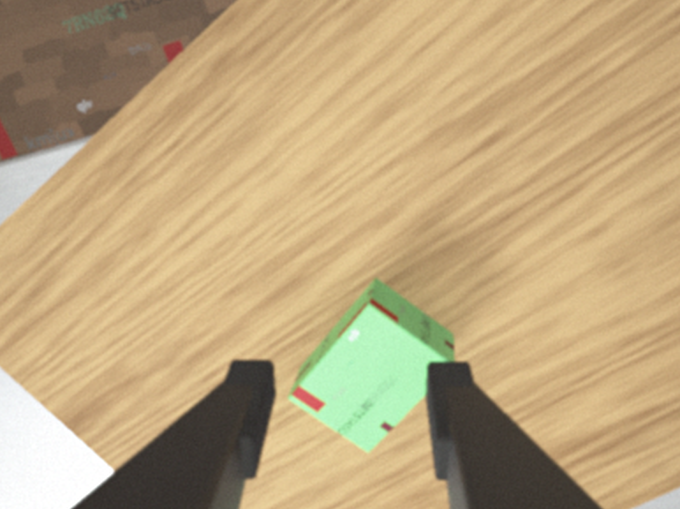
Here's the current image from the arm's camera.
Input: If I'm looking through this camera, how far away is the box @ <372, 367>?
[A] 737 millimeters
[B] 480 millimeters
[C] 313 millimeters
Output: C
Input: How much distance separates the camera from the spot at <564, 354>?
[A] 330 millimeters
[B] 790 millimeters
[C] 1222 millimeters
[D] 511 millimeters
Output: A
Input: Range to the spot at <300, 465>?
[A] 393 millimeters
[B] 276 millimeters
[C] 193 millimeters
[D] 561 millimeters
Output: A
Input: Work out how far the spot at <612, 162> is from the box @ <372, 367>.
[A] 277 millimeters
[B] 165 millimeters
[C] 465 millimeters
Output: B
Input: The spot at <564, 354> and the spot at <430, 36>: distance?
[A] 195 millimeters
[B] 392 millimeters
[C] 787 millimeters
[D] 1581 millimeters
Output: A
Input: What's the camera depth reading for the spot at <612, 162>?
[A] 169 millimeters
[B] 285 millimeters
Output: B
Input: Let me know the depth of the spot at <430, 36>.
[A] 142 millimeters
[B] 278 millimeters
Output: B
